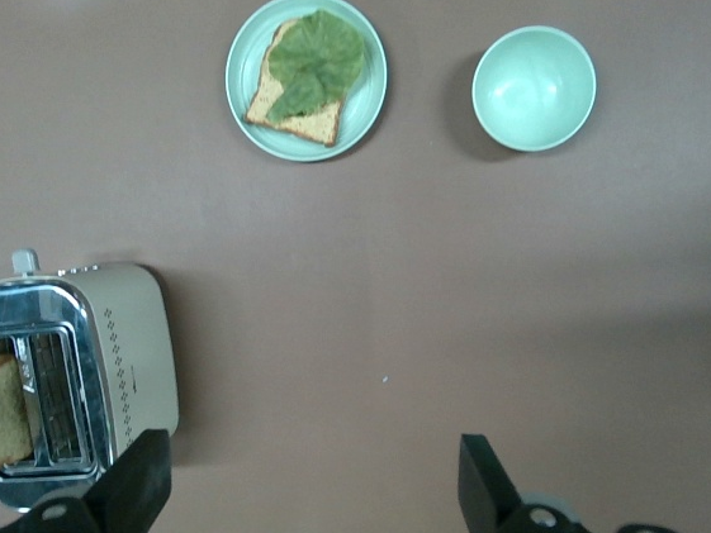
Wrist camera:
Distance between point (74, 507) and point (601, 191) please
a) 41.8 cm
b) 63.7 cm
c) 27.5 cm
b) 63.7 cm
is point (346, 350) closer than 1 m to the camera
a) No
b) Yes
b) Yes
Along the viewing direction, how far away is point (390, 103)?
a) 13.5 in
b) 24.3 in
b) 24.3 in
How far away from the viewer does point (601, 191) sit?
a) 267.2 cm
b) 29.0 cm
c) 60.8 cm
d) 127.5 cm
c) 60.8 cm
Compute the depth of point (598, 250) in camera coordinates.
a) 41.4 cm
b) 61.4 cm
b) 61.4 cm
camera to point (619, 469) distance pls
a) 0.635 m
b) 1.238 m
a) 0.635 m
